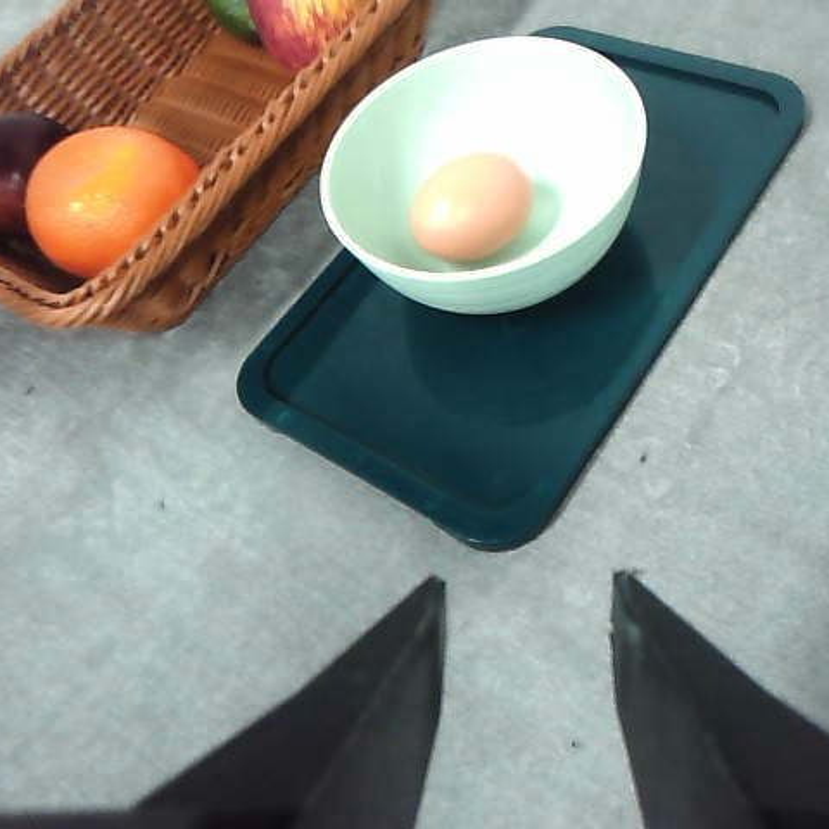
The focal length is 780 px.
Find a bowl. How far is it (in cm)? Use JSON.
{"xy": [543, 102], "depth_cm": 35.0}
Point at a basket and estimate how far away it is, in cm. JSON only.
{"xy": [149, 64], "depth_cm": 47.0}
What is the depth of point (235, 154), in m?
0.340
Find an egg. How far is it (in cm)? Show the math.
Position in the image: (470, 208)
Edges: (428, 251), (515, 165)
Span in the image = sqrt((515 - 428)^2 + (251 - 165)^2) = 122 px
Physical span ≈ 5.5 cm
Distance from the camera = focal length * physical span / span in the image = 780 * 5.5 / 122 = 35.2 cm
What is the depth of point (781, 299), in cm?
32.5
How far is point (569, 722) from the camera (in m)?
0.262
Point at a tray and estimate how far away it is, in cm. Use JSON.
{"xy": [474, 418], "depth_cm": 32.0}
